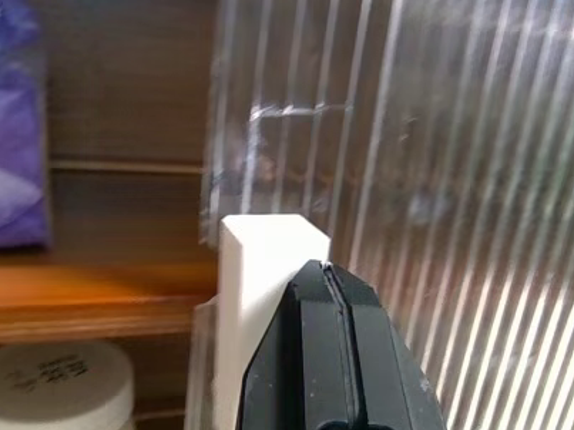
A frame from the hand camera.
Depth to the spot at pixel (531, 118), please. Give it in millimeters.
188 millimetres.
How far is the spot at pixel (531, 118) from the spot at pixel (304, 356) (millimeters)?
148 millimetres.
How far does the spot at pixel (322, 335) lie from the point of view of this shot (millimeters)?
77 millimetres.
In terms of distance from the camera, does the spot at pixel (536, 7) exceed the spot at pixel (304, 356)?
Yes.
